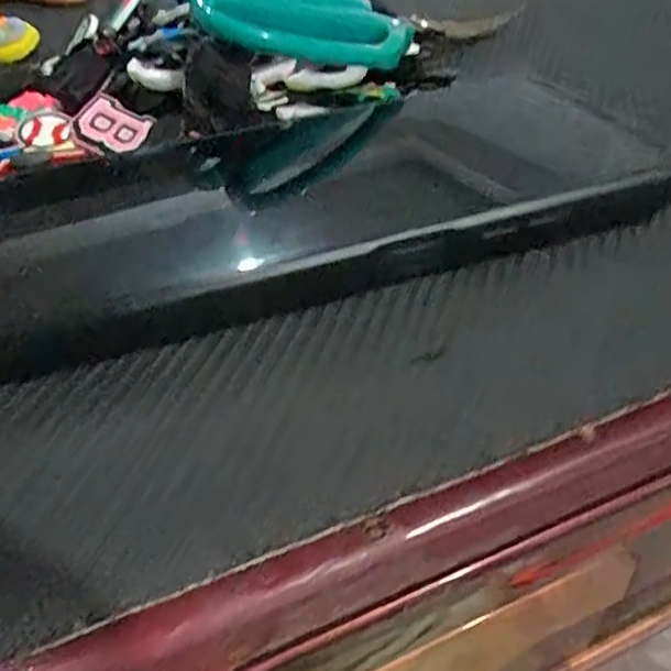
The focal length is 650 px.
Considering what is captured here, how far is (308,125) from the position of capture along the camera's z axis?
19.4cm

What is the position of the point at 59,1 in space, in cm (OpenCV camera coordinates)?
(-15.4, -18.7, 36.5)

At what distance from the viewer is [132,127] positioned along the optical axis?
0.645 ft

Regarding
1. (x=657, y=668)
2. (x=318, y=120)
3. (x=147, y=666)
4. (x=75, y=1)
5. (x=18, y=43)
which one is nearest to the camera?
(x=147, y=666)

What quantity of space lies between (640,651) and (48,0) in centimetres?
92.3

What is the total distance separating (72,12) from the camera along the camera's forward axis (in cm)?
35.7

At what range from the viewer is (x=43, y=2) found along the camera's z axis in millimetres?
361

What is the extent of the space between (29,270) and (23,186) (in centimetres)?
2.6

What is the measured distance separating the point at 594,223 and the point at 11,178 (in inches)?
6.48

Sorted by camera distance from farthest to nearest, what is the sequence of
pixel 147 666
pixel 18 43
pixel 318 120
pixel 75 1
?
pixel 75 1, pixel 18 43, pixel 318 120, pixel 147 666

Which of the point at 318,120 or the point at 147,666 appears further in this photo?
the point at 318,120

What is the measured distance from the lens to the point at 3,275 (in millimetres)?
204

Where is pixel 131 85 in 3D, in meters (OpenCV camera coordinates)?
(-0.064, -0.079, 0.205)

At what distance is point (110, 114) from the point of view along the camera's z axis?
198 mm

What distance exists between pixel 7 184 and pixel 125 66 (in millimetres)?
52

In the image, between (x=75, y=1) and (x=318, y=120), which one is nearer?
(x=318, y=120)

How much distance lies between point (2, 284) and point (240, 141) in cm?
8.7

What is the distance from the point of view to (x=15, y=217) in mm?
199

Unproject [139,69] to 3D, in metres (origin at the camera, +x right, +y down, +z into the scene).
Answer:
(-0.062, -0.083, 0.204)

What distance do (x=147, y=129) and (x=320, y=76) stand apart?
58mm

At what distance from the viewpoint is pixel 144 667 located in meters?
0.092

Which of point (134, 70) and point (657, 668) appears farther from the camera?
point (657, 668)

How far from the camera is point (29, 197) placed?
19.8 cm
